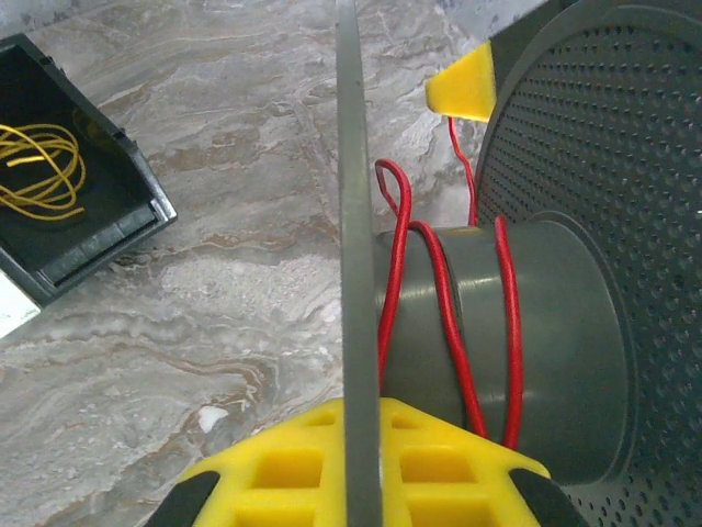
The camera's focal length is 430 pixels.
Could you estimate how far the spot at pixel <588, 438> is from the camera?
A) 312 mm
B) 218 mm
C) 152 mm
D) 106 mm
D)

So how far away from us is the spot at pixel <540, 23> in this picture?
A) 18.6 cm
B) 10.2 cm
A)

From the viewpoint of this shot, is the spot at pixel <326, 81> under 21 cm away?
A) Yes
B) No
B)

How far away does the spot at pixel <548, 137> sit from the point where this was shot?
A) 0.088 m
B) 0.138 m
B)

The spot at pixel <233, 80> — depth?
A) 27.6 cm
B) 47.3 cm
B)

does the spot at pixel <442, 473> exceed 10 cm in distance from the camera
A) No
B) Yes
A)

